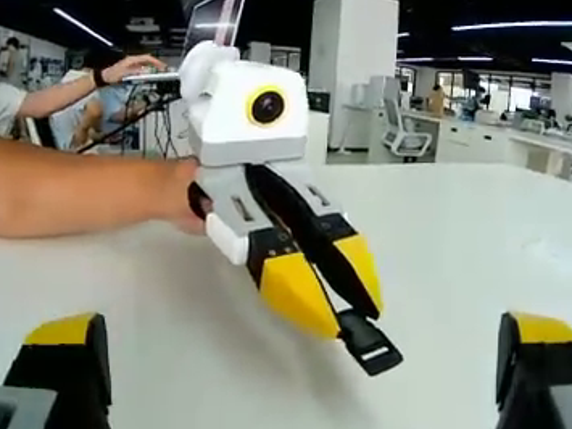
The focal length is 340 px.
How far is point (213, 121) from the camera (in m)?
0.204
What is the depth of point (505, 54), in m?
4.626
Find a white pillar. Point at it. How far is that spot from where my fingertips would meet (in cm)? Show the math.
Where the fingertips would meet: pixel (329, 314), depth ~ 12.8 cm
White pillar: pixel (355, 31), depth ~ 453.5 cm
Ahead = object depth - fingertip depth = 453.5 - 12.8 = 440.7 cm
Right of the fingertips ~ 76.6 cm
Down from the fingertips ~ -210.2 cm
Straight-line distance = sqrt(ahead**2 + right**2 + down**2) = sqrt(440.7**2 + 76.6**2 + (-210.2)**2) = 494.2 cm
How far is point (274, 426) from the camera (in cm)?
12.9
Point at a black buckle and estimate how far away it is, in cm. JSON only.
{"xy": [369, 345], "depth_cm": 14.0}
